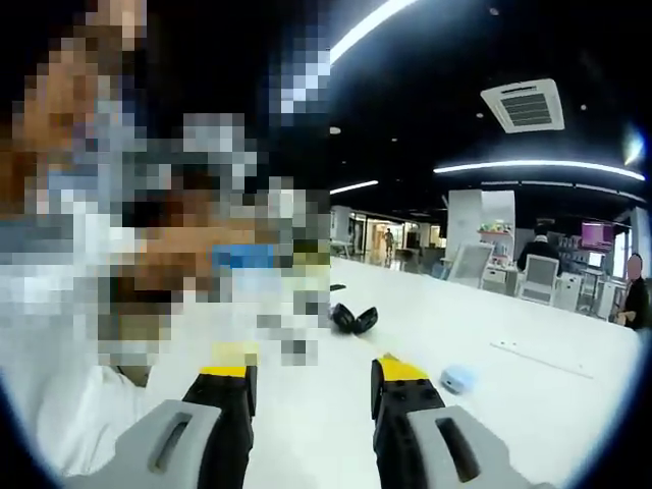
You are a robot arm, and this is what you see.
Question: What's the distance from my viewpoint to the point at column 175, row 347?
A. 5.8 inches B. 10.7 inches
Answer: B. 10.7 inches

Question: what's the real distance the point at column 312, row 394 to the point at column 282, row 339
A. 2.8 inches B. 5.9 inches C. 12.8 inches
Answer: B. 5.9 inches

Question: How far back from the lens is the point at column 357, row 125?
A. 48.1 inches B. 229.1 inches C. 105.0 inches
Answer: C. 105.0 inches

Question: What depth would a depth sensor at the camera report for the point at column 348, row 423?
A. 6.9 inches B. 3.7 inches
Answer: A. 6.9 inches

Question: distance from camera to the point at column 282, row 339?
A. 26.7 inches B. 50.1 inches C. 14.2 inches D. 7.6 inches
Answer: C. 14.2 inches

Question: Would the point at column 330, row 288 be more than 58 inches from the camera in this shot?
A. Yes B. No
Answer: B. No

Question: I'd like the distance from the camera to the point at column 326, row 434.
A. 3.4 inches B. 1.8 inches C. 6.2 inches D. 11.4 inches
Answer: C. 6.2 inches

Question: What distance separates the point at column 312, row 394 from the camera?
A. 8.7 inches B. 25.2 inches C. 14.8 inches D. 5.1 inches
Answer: A. 8.7 inches

